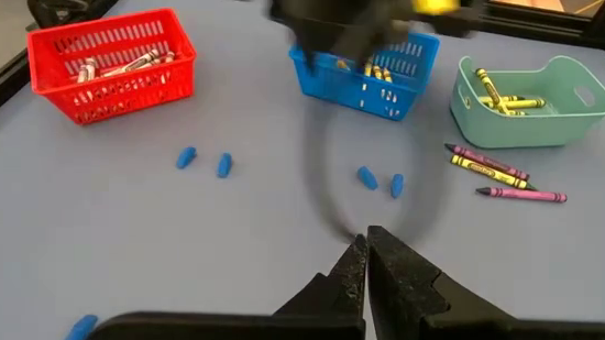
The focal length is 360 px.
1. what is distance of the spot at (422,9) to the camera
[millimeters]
218 millimeters from the camera.
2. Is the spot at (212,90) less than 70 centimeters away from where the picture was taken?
Yes
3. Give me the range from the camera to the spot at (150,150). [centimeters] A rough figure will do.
Approximately 38 centimeters.
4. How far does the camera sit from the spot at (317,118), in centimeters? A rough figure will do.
41 centimeters, roughly.
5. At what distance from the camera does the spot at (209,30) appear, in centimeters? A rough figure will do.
52 centimeters or so.
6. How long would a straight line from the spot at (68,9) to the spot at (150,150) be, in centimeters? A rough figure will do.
approx 28 centimeters
